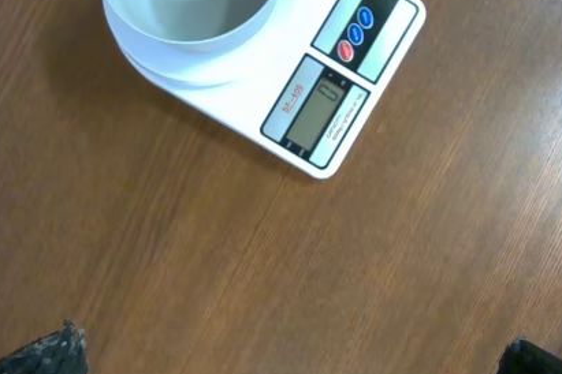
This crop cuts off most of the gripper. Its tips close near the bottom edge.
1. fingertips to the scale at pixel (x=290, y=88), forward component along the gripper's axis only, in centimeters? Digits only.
25
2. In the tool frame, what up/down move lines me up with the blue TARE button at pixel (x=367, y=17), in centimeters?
5 up
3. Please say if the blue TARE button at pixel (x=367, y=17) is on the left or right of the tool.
right
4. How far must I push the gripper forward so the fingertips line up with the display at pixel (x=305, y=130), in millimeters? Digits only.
242
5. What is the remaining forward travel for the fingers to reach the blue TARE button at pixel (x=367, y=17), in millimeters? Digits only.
282
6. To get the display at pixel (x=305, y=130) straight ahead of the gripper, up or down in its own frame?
down
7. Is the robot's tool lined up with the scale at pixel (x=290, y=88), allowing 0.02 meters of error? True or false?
true
